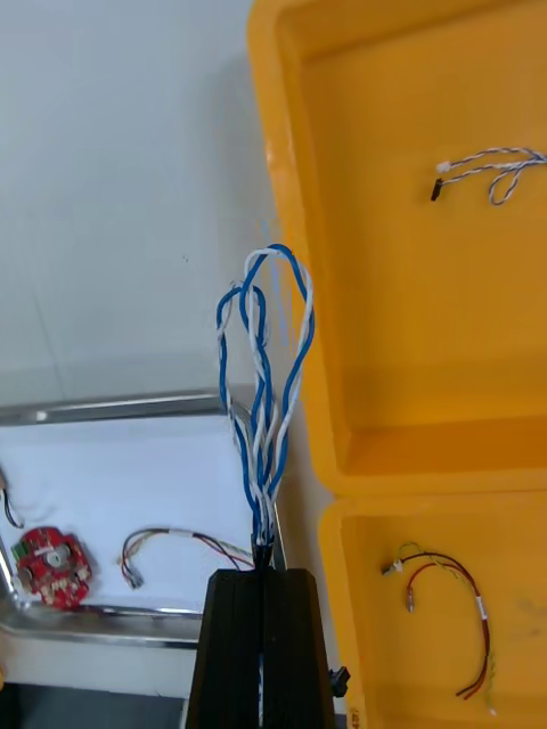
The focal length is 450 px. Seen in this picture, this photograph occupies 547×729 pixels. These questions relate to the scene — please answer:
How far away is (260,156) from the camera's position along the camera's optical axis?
318mm

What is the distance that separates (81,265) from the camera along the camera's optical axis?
37.0 cm

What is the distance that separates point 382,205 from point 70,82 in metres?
0.248

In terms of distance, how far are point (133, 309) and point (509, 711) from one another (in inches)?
19.28

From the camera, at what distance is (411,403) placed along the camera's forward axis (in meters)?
0.345

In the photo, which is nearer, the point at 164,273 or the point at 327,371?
the point at 327,371

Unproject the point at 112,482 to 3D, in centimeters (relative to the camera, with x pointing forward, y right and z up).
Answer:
(42.4, -14.3, -11.2)

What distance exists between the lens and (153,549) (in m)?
0.437

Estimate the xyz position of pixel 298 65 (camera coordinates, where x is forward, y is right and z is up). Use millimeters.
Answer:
(290, 22, 194)

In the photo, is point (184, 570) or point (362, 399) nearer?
point (362, 399)

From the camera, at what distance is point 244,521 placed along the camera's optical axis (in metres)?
0.406

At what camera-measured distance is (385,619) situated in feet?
1.324

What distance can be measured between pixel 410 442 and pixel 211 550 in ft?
0.714

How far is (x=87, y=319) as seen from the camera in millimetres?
383

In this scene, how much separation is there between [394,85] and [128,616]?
0.522 metres

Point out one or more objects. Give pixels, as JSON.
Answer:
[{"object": "blue cable", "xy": [269, 376]}]

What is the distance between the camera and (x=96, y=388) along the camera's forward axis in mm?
400

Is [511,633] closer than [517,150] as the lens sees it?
No
